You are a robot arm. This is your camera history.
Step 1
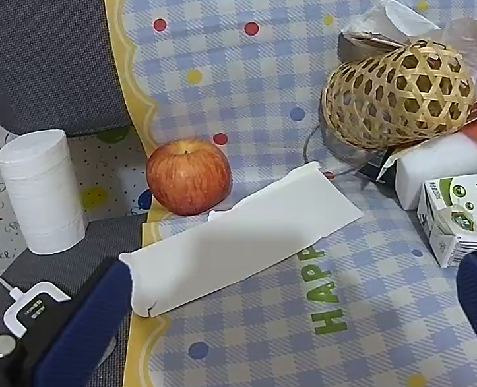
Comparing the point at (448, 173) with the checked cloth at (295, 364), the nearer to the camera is the checked cloth at (295, 364).
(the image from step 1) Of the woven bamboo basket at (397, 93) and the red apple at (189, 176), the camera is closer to the woven bamboo basket.
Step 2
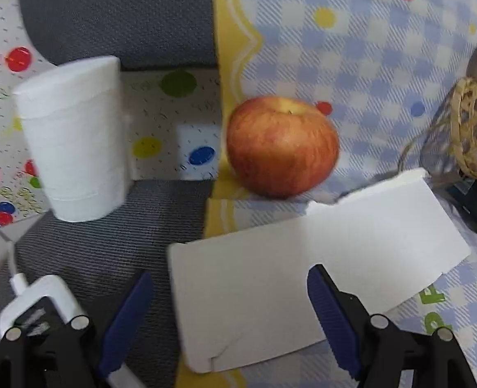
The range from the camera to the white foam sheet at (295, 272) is 5.5 inches.
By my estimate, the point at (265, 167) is 6.1 inches from the camera.
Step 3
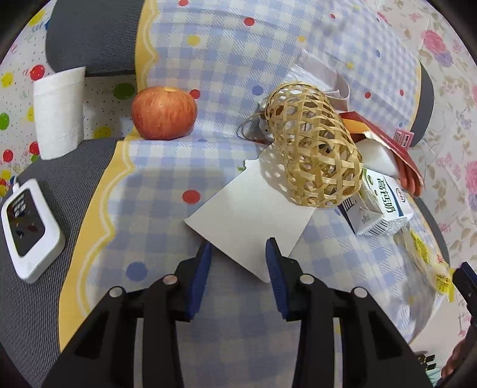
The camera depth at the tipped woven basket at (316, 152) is 4.8 inches.
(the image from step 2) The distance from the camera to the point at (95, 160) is 5.6 inches.
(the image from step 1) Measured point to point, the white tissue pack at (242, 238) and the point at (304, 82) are 6.2 inches apart.
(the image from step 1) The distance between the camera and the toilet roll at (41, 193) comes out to 13.6 inches.
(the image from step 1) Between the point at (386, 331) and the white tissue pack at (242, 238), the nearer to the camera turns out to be the point at (386, 331).
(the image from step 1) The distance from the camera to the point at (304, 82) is 14.8 inches.
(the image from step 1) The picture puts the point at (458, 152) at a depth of 11.6 inches.
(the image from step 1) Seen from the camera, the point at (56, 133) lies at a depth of 14.6 inches.
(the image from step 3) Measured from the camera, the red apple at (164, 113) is 6.6 inches away.
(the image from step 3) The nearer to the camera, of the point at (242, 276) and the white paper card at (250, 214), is the point at (242, 276).
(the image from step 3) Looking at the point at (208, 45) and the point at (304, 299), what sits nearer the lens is the point at (304, 299).
